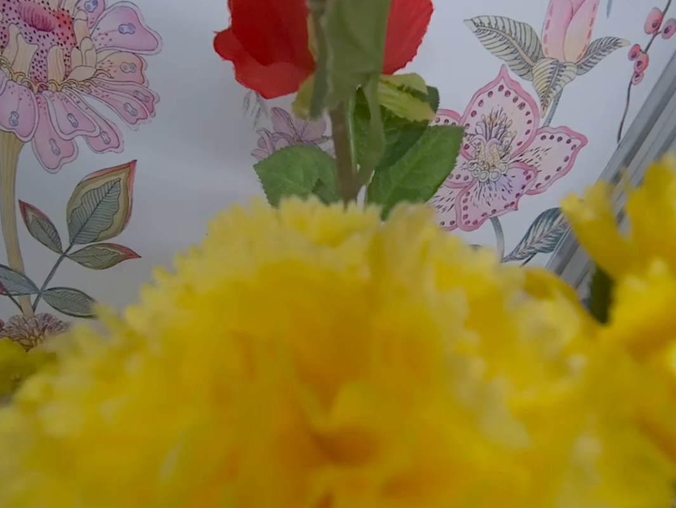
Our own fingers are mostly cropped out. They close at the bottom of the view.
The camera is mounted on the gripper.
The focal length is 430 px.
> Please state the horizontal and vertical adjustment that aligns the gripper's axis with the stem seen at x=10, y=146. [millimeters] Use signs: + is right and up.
(-259, +8)
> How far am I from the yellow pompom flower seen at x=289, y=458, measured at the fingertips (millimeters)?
47
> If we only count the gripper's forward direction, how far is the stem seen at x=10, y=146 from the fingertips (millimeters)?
237
